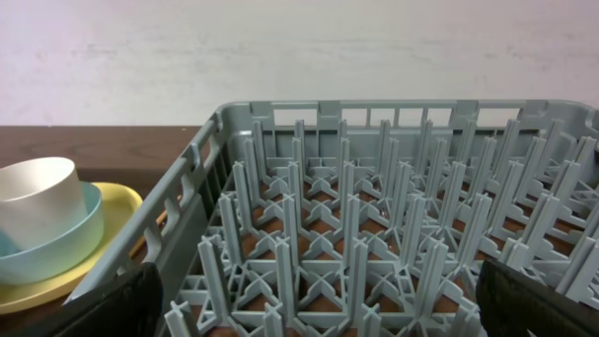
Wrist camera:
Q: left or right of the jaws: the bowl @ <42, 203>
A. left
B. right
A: A
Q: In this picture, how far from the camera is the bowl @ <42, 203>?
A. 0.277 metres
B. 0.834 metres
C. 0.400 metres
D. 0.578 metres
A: A
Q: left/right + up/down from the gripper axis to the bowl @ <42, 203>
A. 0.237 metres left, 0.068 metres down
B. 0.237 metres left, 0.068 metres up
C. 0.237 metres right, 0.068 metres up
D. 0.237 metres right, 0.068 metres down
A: A
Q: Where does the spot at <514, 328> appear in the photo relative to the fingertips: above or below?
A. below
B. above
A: A
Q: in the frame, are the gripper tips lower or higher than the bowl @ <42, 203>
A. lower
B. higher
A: A
